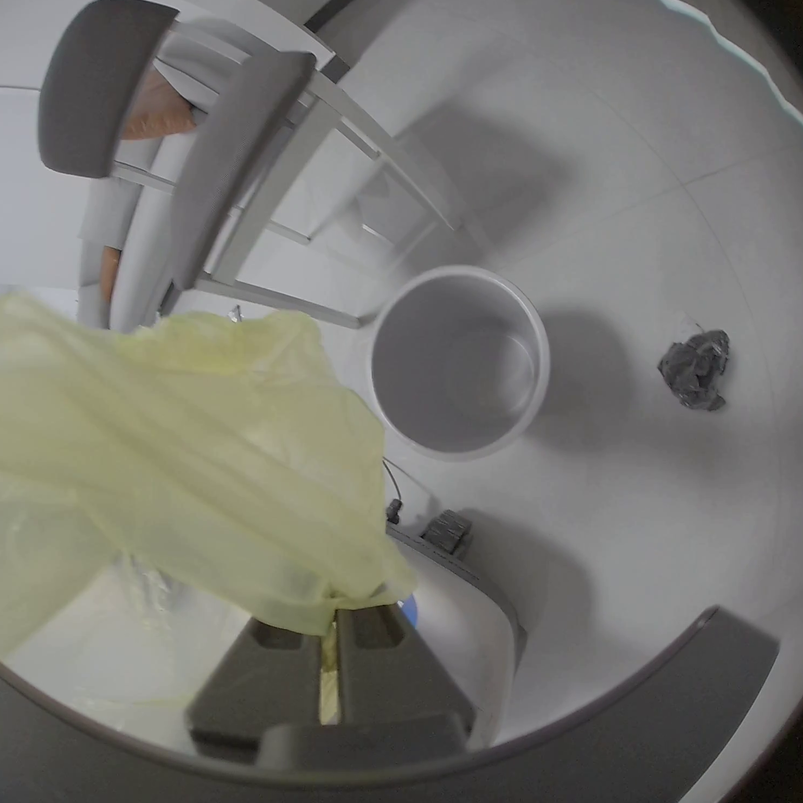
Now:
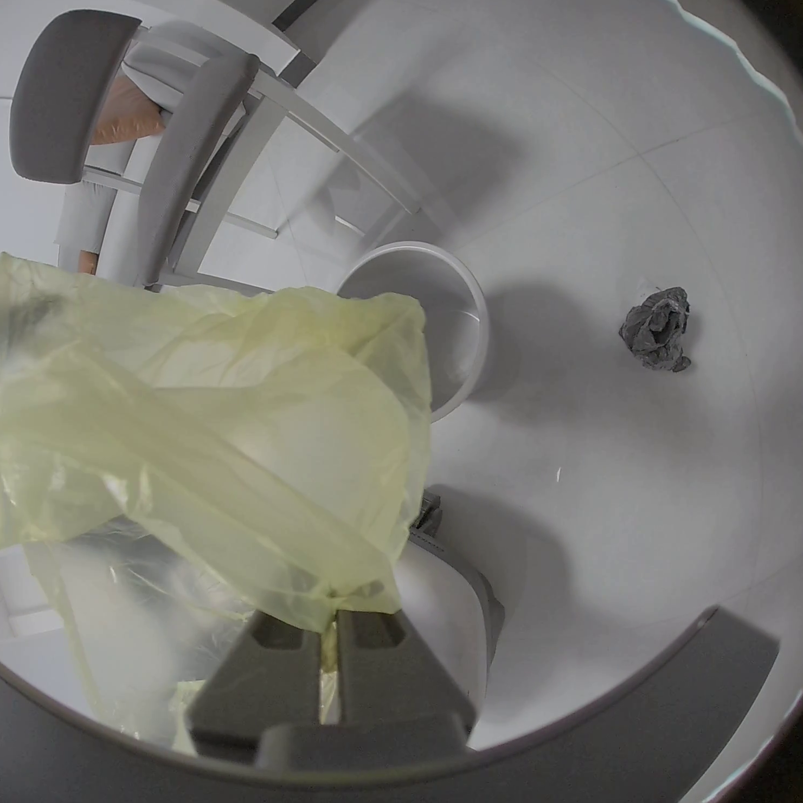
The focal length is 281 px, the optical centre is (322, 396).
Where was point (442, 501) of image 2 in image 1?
[473, 527]
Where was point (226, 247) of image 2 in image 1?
[254, 251]
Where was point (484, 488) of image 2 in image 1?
[514, 513]
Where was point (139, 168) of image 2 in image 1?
[168, 166]
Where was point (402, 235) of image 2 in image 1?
[446, 253]
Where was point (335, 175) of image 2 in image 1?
[370, 183]
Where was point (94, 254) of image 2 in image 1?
[117, 250]
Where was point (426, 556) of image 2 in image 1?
[459, 582]
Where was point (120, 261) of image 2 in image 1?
[144, 259]
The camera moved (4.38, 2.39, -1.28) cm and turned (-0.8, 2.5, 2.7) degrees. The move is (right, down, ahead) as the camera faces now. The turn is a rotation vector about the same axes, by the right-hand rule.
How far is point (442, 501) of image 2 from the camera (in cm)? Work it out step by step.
In image 1: (473, 527)
Lens distortion: too large to triangulate
Estimated depth ≈ 51.8 cm
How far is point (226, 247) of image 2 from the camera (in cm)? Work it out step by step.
In image 1: (254, 251)
Lens distortion: too large to triangulate
Estimated depth ≈ 106.2 cm
